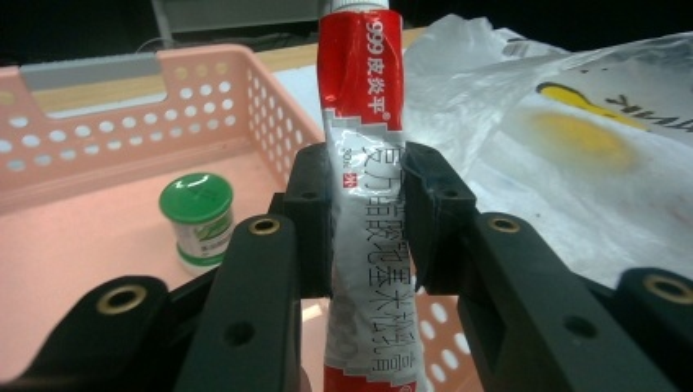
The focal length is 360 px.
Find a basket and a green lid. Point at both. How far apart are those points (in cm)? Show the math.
Basket: at (188, 110), depth ≈ 28.3 cm
Green lid: at (195, 198), depth ≈ 19.8 cm
Difference across the image ≈ 8.2 cm
Depth difference = 28.3 - 19.8 = 8.5 cm
Distance = sqrt(difference across the image^2 + depth difference^2) = sqrt(8.2^2 + 8.5^2) = 11.8 cm
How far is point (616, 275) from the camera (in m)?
0.261
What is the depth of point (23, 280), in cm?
21.0
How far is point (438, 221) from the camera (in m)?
0.081
